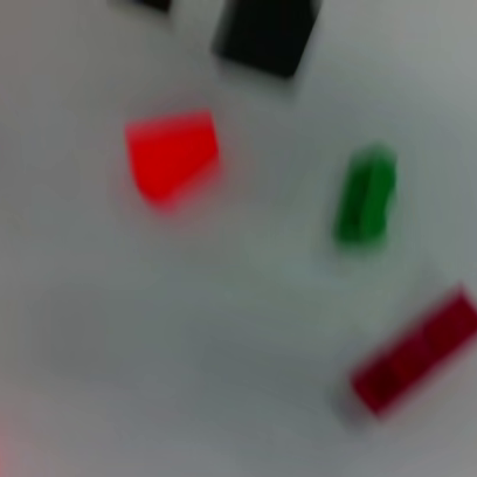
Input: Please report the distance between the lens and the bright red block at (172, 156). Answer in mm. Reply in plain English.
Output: The distance between the lens and the bright red block at (172, 156) is 249 mm.
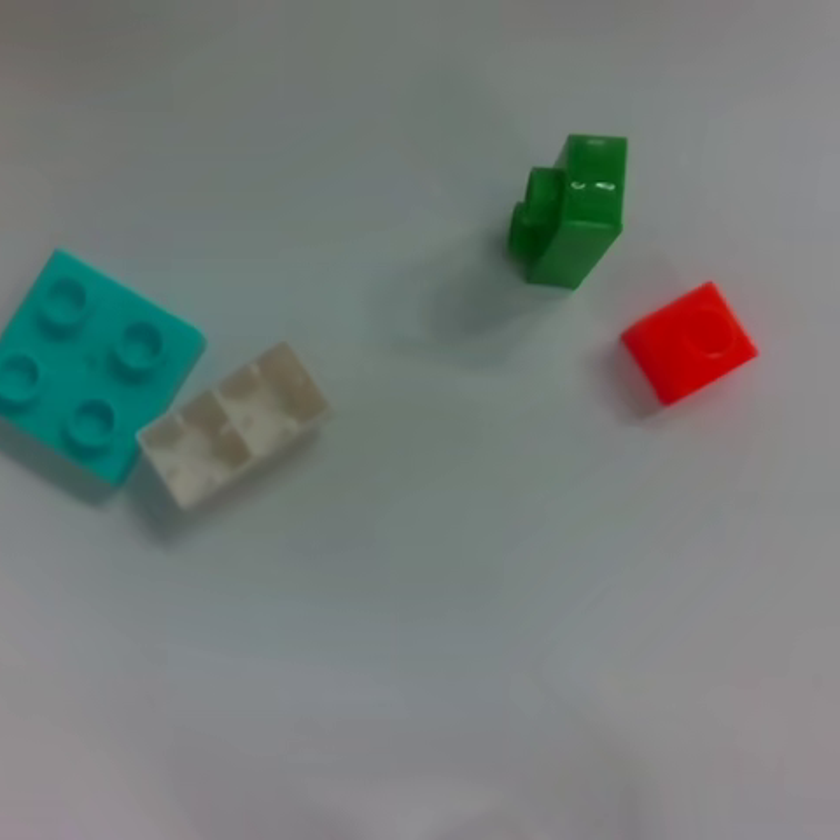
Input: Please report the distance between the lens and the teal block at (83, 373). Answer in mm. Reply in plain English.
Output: The distance between the lens and the teal block at (83, 373) is 187 mm.
